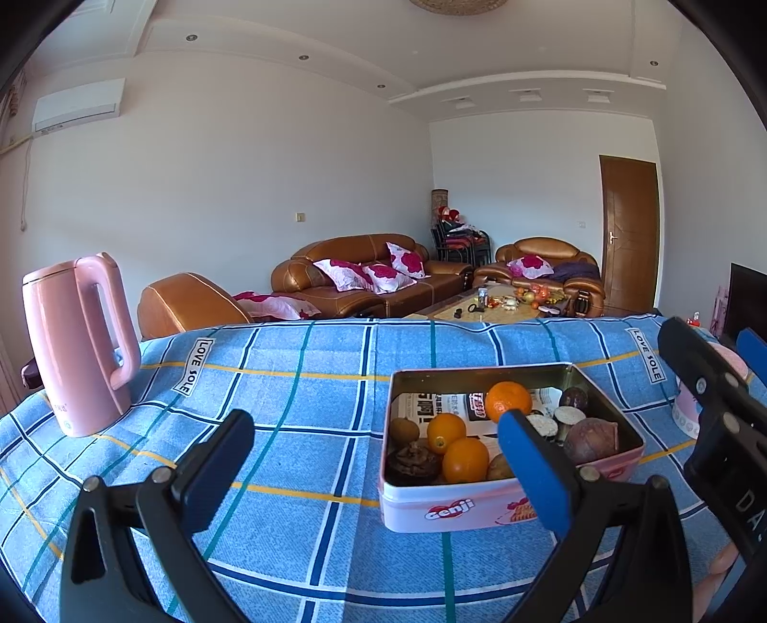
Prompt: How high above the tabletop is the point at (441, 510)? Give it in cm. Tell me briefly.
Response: Its height is 2.7 centimeters.

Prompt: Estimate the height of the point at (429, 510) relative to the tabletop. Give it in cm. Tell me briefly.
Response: It's 2.8 centimeters up.

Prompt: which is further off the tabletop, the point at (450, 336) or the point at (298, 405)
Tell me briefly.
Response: It's the point at (450, 336).

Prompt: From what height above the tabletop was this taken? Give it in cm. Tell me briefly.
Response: It's 18.2 centimeters up.

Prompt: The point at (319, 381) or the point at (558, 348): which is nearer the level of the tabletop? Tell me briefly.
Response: It's the point at (319, 381).

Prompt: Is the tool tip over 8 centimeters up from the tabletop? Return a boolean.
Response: true

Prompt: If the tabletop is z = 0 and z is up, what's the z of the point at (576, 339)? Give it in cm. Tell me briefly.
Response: It's 5.4 centimeters up.

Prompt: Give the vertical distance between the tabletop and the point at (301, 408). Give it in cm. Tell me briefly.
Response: Its height is 0.0 centimeters.

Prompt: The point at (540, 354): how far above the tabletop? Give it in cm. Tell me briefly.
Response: It's 3.9 centimeters up.

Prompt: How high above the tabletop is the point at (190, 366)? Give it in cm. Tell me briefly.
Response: It's 2.5 centimeters up.

